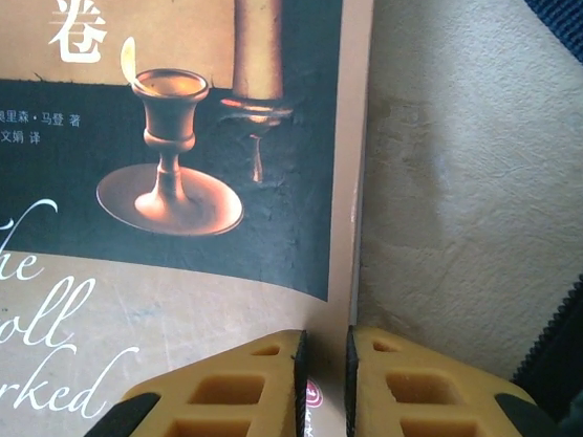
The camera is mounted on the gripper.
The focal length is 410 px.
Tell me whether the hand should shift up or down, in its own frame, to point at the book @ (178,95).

Up.

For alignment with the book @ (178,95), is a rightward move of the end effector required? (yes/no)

No.

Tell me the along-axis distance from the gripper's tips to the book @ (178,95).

About 2.4 centimetres.

